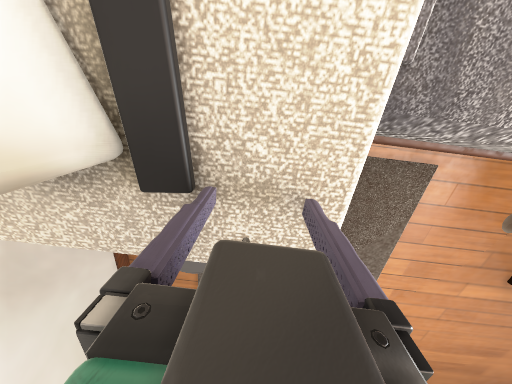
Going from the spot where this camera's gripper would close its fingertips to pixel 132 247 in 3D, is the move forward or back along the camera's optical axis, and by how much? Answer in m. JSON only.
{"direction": "forward", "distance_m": 0.044}

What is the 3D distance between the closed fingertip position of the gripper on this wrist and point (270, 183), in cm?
2.1

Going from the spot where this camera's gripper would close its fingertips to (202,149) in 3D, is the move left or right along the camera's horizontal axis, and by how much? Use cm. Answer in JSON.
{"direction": "left", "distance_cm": 5.2}

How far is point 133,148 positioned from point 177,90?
61 mm

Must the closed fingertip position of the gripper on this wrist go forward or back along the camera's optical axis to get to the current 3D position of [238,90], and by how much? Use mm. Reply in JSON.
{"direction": "back", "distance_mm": 23}

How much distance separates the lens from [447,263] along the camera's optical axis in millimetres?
1140

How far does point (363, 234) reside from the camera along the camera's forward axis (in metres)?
1.050

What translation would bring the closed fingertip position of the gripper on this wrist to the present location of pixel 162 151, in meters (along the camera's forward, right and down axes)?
(-0.016, -0.082, -0.042)

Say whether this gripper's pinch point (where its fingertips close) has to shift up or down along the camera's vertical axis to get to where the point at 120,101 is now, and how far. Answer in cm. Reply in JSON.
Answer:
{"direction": "up", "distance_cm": 7.7}

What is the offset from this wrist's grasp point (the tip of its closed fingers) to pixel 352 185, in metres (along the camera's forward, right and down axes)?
(0.007, 0.089, -0.014)

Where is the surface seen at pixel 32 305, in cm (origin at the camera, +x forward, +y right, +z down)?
(68.2, -83.8, 42.5)

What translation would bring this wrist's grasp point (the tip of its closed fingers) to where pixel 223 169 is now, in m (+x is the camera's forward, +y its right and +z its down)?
(0.003, -0.034, -0.029)

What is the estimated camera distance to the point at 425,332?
141.8 centimetres

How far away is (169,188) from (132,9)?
0.124 meters

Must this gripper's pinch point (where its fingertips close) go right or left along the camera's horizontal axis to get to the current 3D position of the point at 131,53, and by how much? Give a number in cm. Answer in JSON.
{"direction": "left", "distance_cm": 9.0}

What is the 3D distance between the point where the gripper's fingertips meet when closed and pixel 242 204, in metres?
0.025

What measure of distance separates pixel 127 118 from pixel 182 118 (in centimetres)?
4.2

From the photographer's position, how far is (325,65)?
0.137 m

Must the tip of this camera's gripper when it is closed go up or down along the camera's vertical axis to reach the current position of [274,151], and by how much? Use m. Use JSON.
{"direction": "up", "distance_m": 0.045}

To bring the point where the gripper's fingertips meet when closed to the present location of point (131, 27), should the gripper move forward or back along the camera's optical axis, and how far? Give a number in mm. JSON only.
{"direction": "back", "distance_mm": 48}
